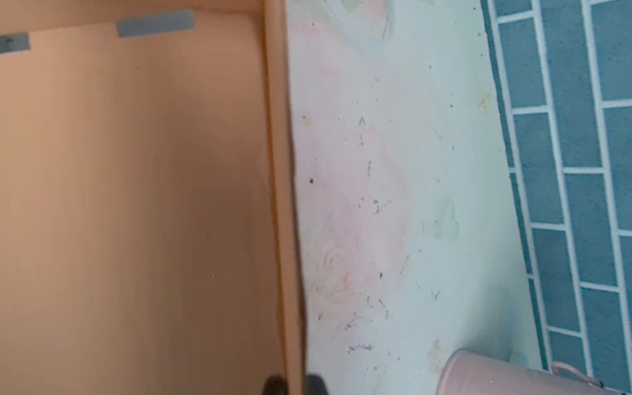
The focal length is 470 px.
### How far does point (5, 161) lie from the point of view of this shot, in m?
Roughly 0.129 m from the viewpoint.

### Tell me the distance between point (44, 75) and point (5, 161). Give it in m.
~0.026 m

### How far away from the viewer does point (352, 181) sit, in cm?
31.5 cm from the camera.

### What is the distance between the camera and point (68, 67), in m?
Approximately 0.123 m.

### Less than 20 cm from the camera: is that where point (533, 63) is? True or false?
false

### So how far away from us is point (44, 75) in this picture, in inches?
4.9 in, roughly.

